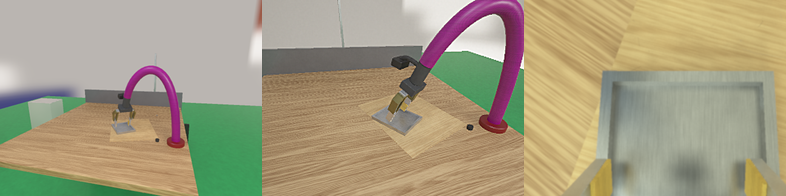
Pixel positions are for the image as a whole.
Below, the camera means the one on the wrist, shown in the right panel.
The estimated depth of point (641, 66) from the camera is 0.21 m.
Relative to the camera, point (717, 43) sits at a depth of 0.21 m.
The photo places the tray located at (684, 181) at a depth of 0.18 m.
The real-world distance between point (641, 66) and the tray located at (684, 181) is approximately 0.09 m.
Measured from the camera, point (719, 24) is 0.21 m away.
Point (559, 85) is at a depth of 0.22 m.
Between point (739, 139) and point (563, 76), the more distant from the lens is point (563, 76).
